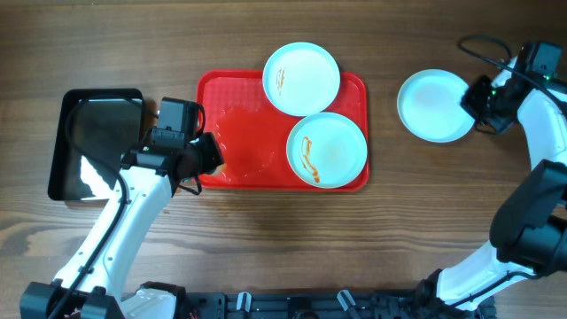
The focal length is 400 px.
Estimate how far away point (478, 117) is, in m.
0.790
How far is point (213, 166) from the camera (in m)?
0.734
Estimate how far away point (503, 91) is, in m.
0.717
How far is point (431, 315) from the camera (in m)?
0.736
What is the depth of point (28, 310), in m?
0.401
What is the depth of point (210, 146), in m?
0.733
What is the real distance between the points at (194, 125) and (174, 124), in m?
0.042
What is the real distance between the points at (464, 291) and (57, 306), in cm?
55.8
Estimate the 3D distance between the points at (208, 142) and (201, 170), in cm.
5.3
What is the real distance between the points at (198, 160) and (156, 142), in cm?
9.4
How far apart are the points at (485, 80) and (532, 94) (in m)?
0.198
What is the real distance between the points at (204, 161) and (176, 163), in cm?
15.2
